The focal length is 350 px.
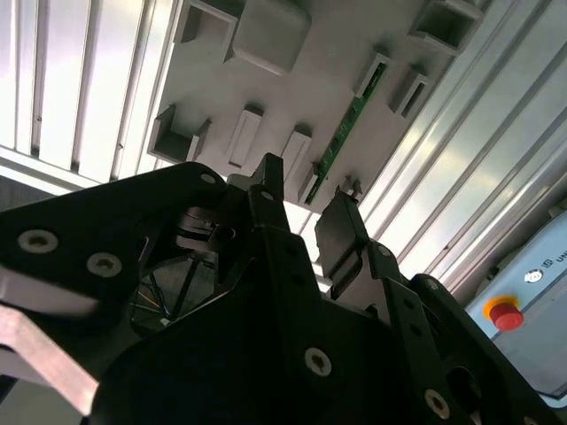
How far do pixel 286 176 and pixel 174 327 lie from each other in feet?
0.885

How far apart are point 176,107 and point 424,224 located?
0.898ft

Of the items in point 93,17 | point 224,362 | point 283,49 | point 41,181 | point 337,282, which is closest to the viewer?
point 224,362

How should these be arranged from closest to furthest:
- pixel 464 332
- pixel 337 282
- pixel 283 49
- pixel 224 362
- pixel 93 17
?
pixel 224 362
pixel 464 332
pixel 337 282
pixel 283 49
pixel 93 17

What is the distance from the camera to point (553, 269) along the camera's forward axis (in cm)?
34.2

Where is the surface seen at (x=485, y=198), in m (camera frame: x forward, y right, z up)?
(0.351, 0.205, 0.011)

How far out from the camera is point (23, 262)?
0.062 meters

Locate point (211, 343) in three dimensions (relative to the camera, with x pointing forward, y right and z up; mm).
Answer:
(68, -14, -26)

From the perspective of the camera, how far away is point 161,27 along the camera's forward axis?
284 mm

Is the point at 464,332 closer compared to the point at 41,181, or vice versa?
the point at 464,332

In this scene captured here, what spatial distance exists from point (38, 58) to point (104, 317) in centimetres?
33.4

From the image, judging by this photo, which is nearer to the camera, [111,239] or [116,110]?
[111,239]

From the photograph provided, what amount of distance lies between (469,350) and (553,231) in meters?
0.301

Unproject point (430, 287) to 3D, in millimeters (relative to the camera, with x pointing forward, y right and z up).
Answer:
(118, 50, -26)

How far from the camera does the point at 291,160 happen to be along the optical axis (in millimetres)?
322

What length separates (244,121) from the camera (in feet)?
0.996

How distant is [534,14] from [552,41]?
0.090 feet

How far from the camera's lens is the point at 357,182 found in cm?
33.8

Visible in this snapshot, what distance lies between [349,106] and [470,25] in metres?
0.103

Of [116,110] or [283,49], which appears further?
[116,110]

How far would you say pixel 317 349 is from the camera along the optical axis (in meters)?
0.068

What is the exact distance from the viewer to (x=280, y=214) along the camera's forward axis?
11.2 centimetres

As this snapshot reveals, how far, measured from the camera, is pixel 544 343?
0.408m
